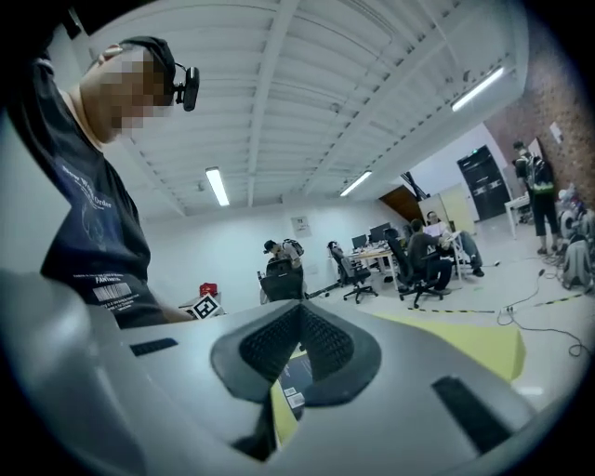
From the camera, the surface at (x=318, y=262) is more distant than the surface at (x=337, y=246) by 3.3 ft.
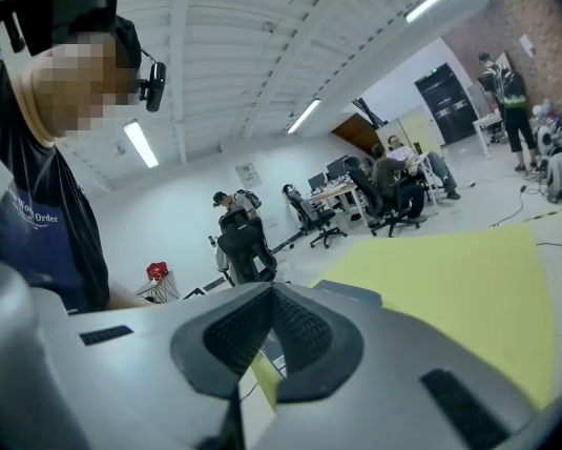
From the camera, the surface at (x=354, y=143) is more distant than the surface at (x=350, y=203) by 4.7 ft.
